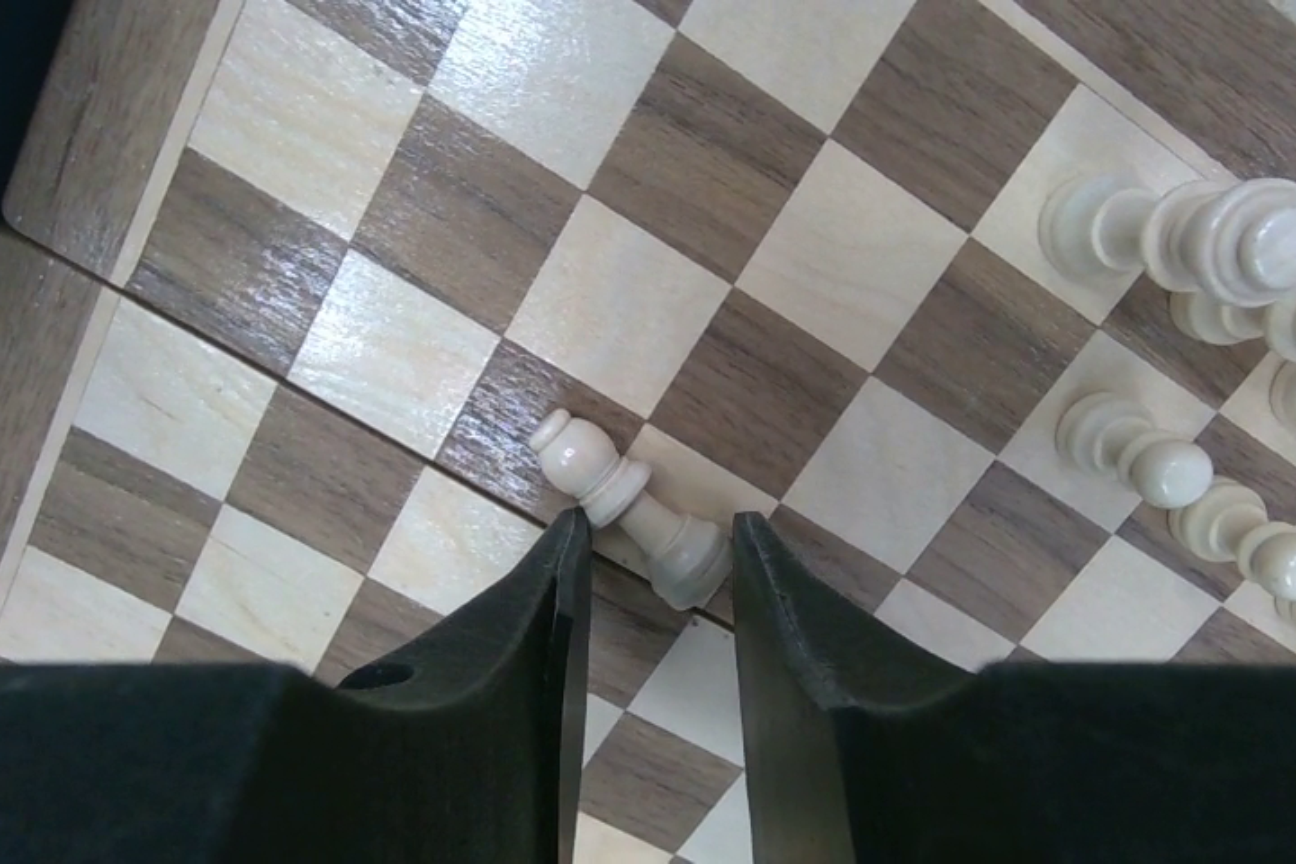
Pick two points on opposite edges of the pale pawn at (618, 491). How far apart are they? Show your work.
True span ≈ 4.5 cm
Edge pixels: (545, 418), (715, 588)
Apparent span = √((715 − 545)² + (588 − 418)²) = 240 px
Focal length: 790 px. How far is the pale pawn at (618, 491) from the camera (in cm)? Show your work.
Distance = focal length × true span ÷ apparent span = 790 × 4.5 ÷ 240 = 14.8 cm
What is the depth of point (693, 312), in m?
0.141
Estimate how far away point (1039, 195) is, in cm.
13.5
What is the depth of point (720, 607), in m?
0.160
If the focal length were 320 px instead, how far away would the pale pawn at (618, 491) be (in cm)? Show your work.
Distance = focal length × true span ÷ apparent span = 320 × 4.5 ÷ 240 = 6.0 cm
